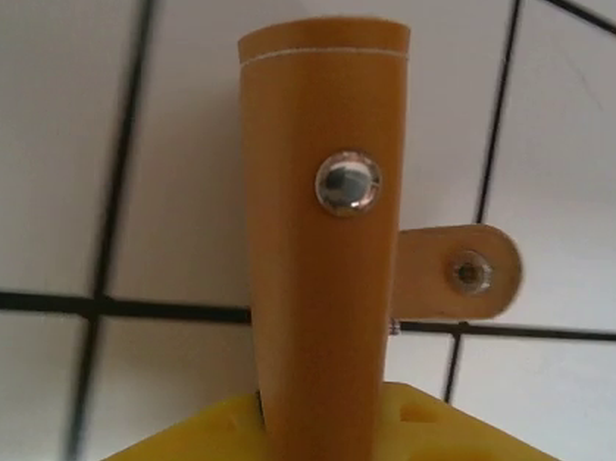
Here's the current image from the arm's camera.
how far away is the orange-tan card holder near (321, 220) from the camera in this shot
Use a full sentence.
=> In camera coordinates, the orange-tan card holder near (321, 220) has a depth of 55 mm.
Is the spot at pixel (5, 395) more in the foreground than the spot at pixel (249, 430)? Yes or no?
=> no
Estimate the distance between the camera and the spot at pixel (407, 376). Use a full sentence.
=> The z-distance from the camera to the spot at pixel (407, 376) is 159 mm.
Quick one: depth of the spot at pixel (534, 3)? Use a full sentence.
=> Measured from the camera, the spot at pixel (534, 3) is 166 mm away.
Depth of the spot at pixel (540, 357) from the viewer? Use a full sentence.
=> From where the picture was taken, the spot at pixel (540, 357) is about 186 mm away.
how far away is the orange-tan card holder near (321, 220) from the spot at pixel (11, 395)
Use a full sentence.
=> Measured point to point, the spot at pixel (11, 395) and the orange-tan card holder near (321, 220) are 86 mm apart.
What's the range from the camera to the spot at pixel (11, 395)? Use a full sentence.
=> The spot at pixel (11, 395) sits 110 mm from the camera.
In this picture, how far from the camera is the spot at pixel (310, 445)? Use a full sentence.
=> The range from the camera to the spot at pixel (310, 445) is 62 mm.
